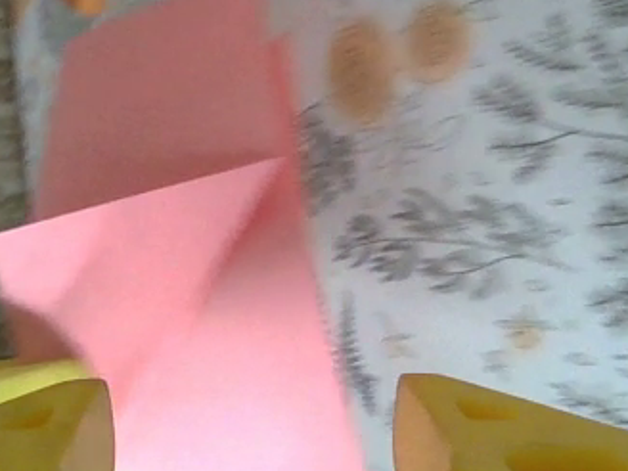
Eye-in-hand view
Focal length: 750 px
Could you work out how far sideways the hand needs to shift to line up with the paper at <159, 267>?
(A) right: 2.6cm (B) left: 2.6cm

(B) left: 2.6cm

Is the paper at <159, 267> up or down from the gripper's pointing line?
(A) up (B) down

(B) down

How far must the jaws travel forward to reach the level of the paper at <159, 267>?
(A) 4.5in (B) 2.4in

(A) 4.5in

